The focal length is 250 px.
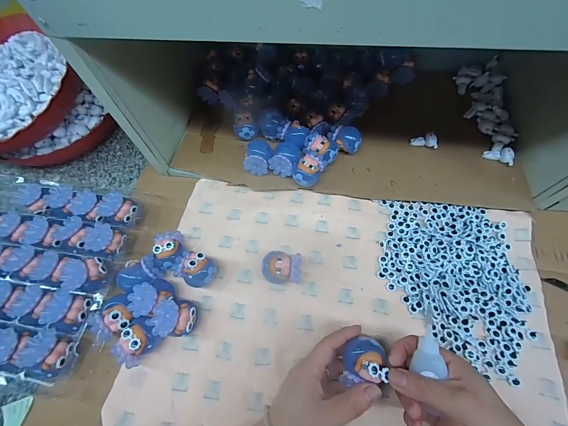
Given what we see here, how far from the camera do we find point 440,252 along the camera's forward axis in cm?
32.5

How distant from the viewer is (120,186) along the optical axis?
422 millimetres

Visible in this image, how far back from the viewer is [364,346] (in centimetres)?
25.9

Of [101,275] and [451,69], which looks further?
[451,69]

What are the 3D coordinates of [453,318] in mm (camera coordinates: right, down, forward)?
(201, 126, 300)

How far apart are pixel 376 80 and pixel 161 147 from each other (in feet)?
1.219

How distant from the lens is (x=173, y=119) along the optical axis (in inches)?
15.96

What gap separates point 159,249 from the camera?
12.71 inches

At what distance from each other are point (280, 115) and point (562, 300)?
17.33 inches

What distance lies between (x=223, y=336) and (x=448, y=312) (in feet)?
0.895

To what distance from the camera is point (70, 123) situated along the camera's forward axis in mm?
422

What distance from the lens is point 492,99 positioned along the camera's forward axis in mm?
423

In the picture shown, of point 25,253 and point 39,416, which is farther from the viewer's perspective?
point 25,253

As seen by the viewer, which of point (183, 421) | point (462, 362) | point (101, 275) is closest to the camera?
point (462, 362)

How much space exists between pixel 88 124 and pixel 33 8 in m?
0.244

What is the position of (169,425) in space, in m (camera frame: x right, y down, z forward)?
(-0.123, 0.229, 0.272)

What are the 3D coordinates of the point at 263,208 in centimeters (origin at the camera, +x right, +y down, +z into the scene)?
(-3.1, -0.7, 38.4)

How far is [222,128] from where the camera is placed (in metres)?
0.444

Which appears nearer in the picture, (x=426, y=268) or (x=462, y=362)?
(x=462, y=362)

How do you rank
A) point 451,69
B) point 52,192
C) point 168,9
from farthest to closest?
point 451,69 > point 52,192 > point 168,9

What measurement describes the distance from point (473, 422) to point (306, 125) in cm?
38.4

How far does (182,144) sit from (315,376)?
1.265ft

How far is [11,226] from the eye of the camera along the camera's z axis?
0.348 meters
